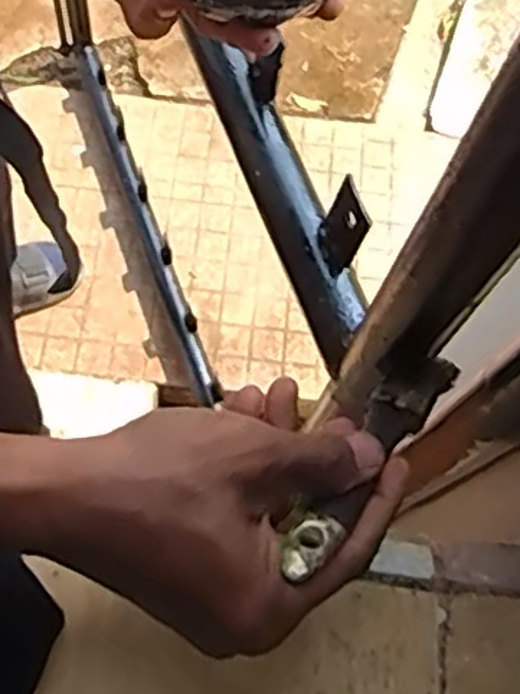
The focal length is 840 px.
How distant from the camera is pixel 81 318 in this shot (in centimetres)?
130.8

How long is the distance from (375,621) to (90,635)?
0.119m

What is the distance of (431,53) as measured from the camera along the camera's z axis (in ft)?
4.926

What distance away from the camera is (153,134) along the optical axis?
140.4 cm

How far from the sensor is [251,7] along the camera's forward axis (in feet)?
0.940

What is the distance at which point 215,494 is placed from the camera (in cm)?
27.2

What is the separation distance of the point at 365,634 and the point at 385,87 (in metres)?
1.246

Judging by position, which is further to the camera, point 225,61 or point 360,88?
point 360,88

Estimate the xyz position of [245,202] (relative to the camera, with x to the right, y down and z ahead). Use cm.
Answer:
(-2.5, -24.6, 140.2)

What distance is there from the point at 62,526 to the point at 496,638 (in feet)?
0.675

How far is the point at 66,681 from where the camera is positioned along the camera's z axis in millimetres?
351

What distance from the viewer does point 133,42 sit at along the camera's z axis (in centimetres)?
144.6

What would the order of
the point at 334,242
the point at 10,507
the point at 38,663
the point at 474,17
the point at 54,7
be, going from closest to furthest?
the point at 10,507 → the point at 38,663 → the point at 334,242 → the point at 54,7 → the point at 474,17

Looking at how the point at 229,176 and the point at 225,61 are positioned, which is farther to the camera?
the point at 229,176

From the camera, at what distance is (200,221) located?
1364 mm

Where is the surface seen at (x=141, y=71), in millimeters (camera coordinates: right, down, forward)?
(-209, -488, 1431)

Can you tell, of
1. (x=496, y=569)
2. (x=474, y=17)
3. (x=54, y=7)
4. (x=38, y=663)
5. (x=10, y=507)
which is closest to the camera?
(x=10, y=507)

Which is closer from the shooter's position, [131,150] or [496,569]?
[496,569]

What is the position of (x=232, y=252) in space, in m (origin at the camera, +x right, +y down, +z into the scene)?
(-0.045, -0.155, 1.356)

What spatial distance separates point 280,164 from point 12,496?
0.324m

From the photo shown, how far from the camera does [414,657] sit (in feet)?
1.213

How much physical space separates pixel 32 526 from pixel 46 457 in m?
0.021

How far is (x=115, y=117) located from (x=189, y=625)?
120.5cm
